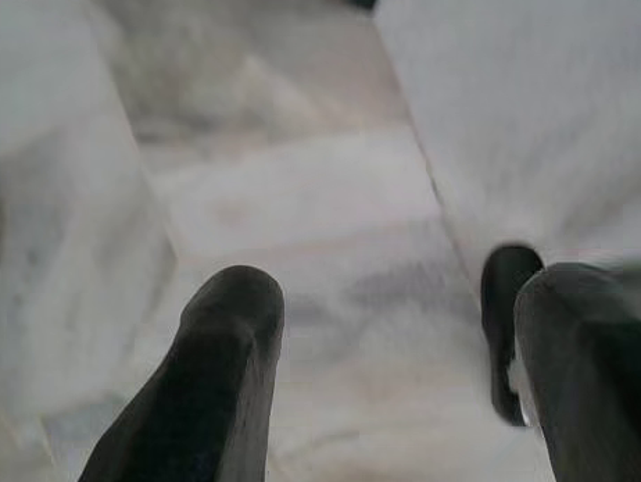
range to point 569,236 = 554 mm.
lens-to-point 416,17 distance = 585 mm.
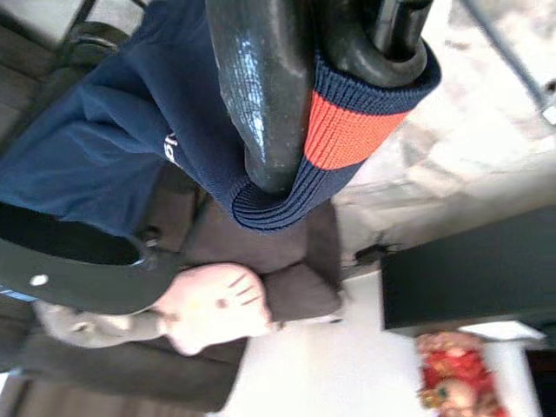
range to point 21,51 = 868 mm.
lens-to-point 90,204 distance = 514 mm.
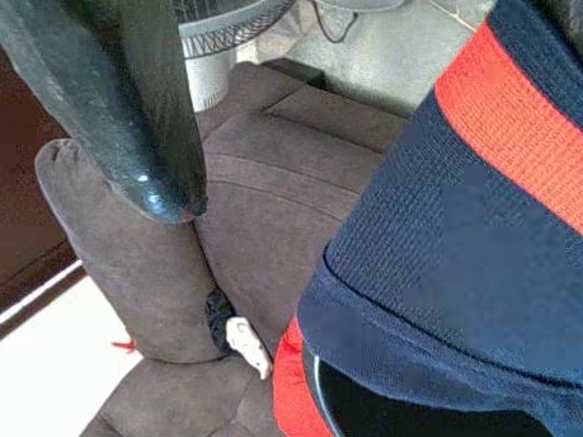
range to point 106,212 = 833 mm.
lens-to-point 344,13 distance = 917 mm.
